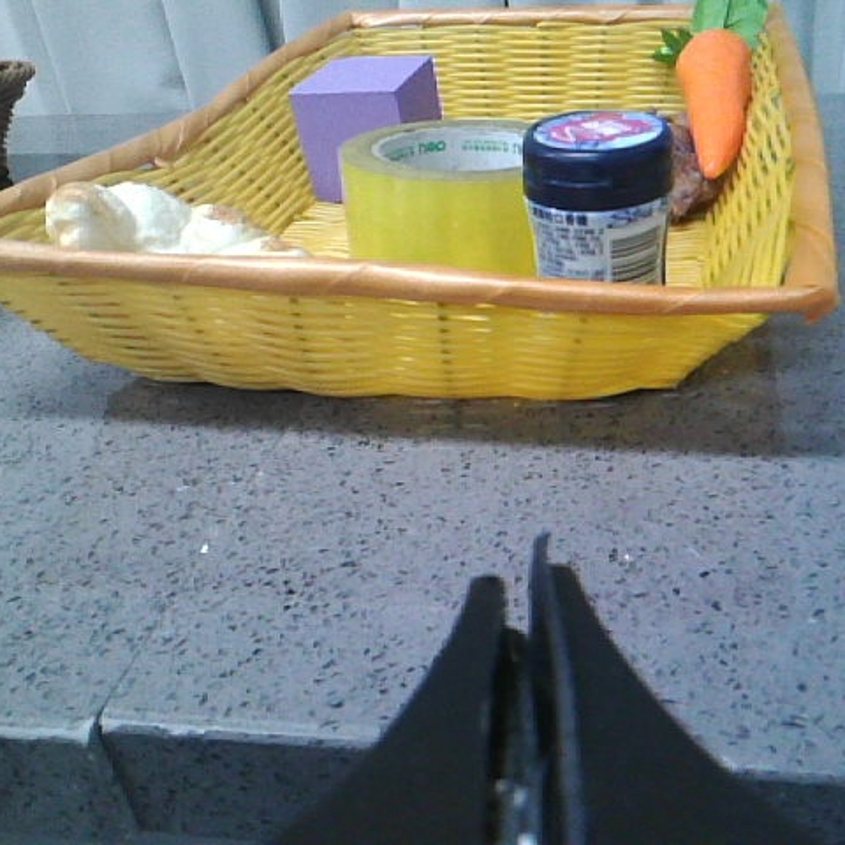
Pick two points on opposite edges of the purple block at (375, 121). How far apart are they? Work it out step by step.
Actual size ≈ 8.0 cm
Edge pixels: (300, 138), (439, 107)
Size in the image = sqrt((439 - 300)^2 + (138 - 107)^2) = 142 px
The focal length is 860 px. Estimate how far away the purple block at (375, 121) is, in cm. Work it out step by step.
Depth = focal length * actual size / size in the image = 860 * 8.0 / 142 = 48.5 cm
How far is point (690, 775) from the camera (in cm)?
6.9
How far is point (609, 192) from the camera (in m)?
0.262
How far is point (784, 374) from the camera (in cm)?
30.8
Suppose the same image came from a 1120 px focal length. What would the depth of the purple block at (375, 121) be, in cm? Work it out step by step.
Depth = focal length * actual size / size in the image = 1120 * 8.0 / 142 = 63.1 cm
